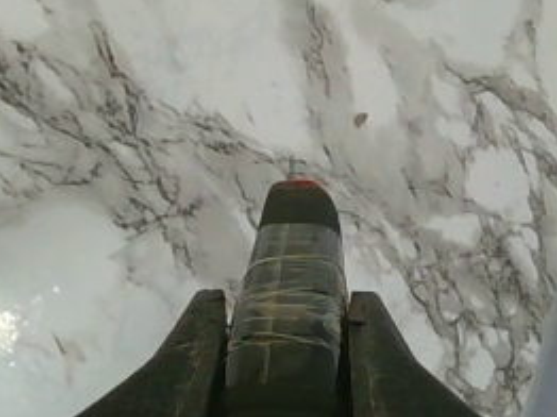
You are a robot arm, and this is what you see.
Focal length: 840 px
| camera depth of point (x=154, y=164) | 0.316m |
| depth to point (x=541, y=5) | 0.473m |
| depth at point (x=328, y=52) | 0.371m |
| depth to point (x=349, y=11) | 0.381m |
| point (x=147, y=67) range from camera | 0.316m |
